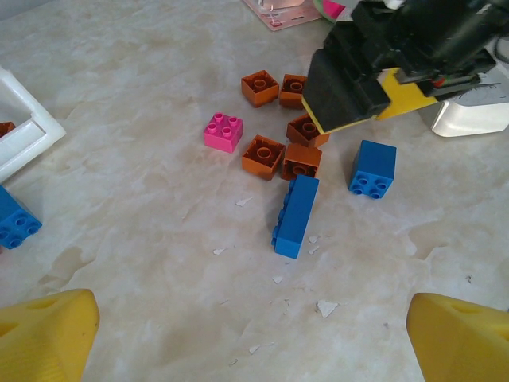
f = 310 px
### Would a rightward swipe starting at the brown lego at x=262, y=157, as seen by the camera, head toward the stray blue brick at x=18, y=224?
No

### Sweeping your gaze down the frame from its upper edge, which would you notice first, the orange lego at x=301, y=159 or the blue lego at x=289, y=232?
The orange lego

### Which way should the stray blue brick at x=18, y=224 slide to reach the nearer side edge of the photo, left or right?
Left

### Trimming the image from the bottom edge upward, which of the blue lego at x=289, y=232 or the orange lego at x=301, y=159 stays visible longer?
The orange lego

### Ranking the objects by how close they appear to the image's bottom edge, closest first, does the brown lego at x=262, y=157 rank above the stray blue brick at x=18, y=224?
No

